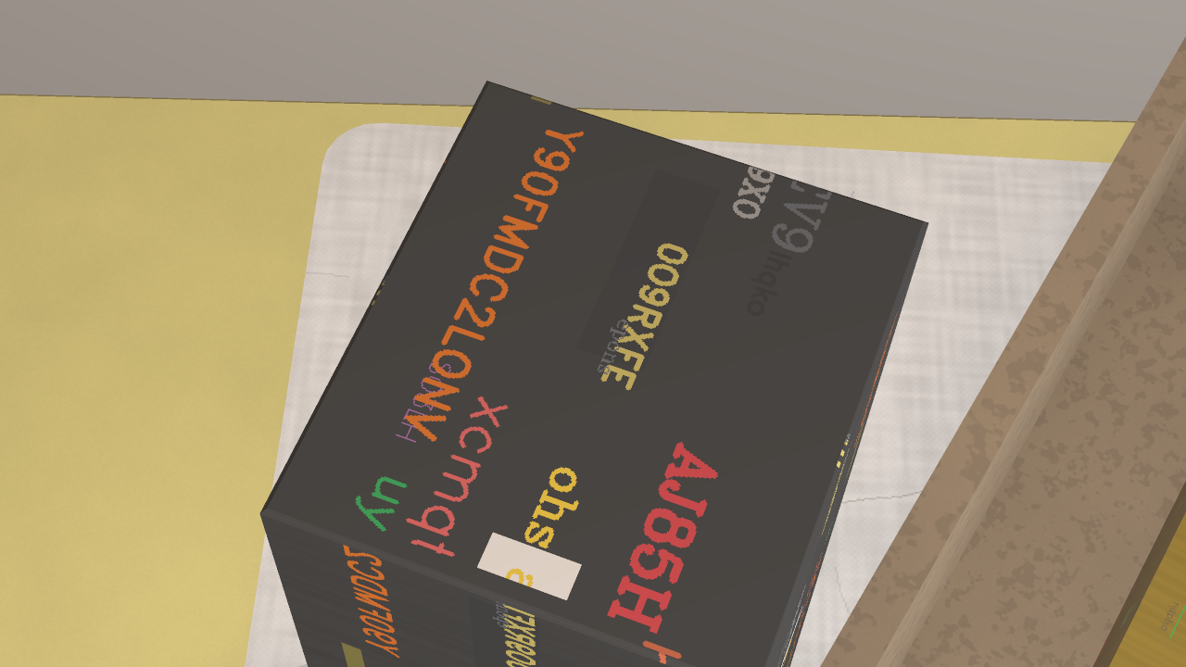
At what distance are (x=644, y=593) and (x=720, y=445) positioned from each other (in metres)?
0.024

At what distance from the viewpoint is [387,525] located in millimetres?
248

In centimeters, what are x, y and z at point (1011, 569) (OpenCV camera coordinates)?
(10.4, 5.9, 46.9)

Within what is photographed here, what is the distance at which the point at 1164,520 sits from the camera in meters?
0.476

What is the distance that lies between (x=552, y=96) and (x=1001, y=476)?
496 mm

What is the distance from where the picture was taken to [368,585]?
0.257 m

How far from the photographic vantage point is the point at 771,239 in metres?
0.272

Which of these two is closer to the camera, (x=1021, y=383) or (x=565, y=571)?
(x=565, y=571)

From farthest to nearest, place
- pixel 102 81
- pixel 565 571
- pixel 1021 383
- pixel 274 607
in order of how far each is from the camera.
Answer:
pixel 102 81 → pixel 274 607 → pixel 1021 383 → pixel 565 571

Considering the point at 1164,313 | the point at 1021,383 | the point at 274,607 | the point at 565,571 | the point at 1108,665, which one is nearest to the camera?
the point at 565,571

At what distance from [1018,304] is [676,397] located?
0.898 ft

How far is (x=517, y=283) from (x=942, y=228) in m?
0.278

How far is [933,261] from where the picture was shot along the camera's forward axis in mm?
518

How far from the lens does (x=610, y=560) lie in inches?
9.70

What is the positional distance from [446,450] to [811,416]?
5.0 cm

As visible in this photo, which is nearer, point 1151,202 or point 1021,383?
point 1021,383

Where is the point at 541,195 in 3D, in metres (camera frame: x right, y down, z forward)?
(-0.008, -0.020, 0.275)

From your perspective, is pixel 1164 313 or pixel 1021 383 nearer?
pixel 1021 383

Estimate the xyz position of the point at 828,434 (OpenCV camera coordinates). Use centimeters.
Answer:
(3.2, 1.4, 25.6)

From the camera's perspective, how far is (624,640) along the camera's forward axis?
9.48 inches

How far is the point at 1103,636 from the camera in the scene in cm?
46.0

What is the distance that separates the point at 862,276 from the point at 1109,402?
24.5cm

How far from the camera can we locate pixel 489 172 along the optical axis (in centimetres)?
27.7
